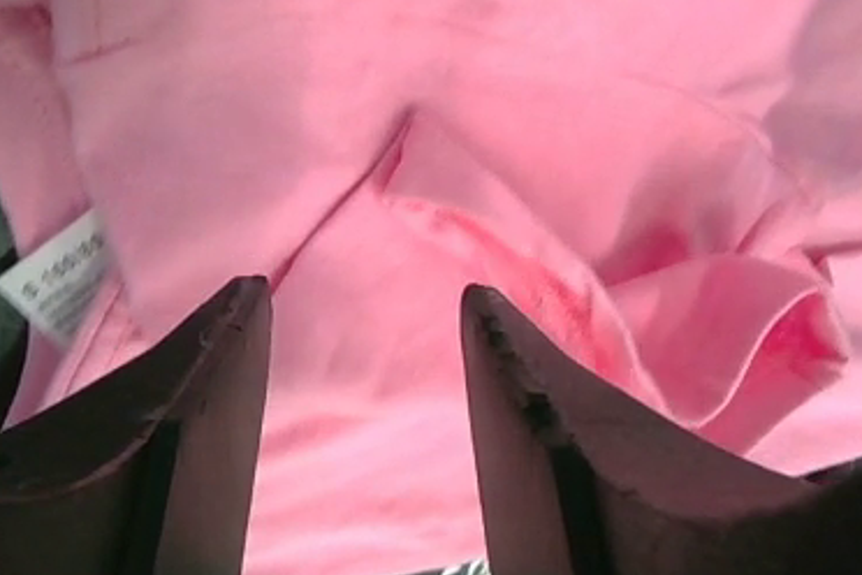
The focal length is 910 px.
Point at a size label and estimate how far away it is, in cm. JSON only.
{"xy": [52, 286], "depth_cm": 18.4}
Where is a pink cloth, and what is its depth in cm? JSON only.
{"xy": [381, 15], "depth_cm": 18.7}
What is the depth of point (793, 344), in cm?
22.7
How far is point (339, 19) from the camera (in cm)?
18.2
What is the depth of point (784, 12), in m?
0.239
